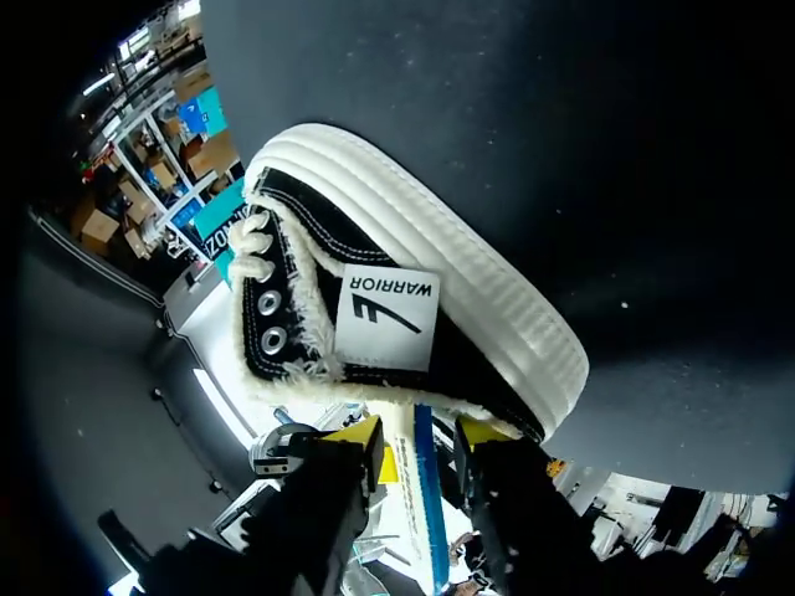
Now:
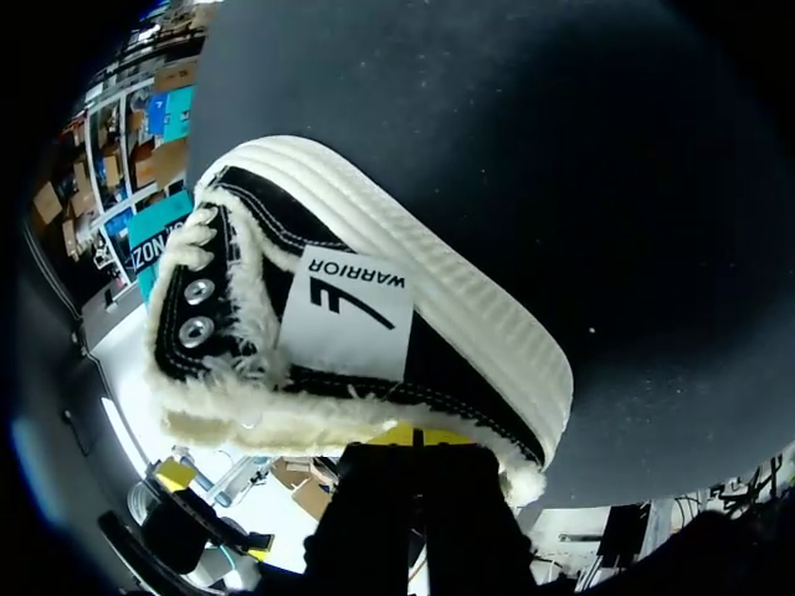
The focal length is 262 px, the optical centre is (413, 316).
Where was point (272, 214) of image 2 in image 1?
[318, 221]
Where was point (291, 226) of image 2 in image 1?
[336, 234]
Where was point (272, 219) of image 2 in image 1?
[319, 226]
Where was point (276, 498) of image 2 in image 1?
hidden
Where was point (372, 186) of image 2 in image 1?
[404, 176]
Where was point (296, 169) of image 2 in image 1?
[330, 173]
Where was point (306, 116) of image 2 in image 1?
[328, 114]
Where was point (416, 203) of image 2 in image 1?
[447, 189]
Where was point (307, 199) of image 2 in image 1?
[345, 202]
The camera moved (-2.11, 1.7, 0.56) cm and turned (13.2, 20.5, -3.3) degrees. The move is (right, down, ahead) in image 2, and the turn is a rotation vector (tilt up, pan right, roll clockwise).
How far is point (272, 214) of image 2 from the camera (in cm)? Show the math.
Same point in image 1: (318, 221)
Lens distortion: too large to triangulate
Depth by eye ≈ 8.5 cm
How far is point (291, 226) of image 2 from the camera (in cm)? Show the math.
Same point in image 1: (336, 234)
Lens distortion: too large to triangulate
Depth by eye ≈ 8.5 cm
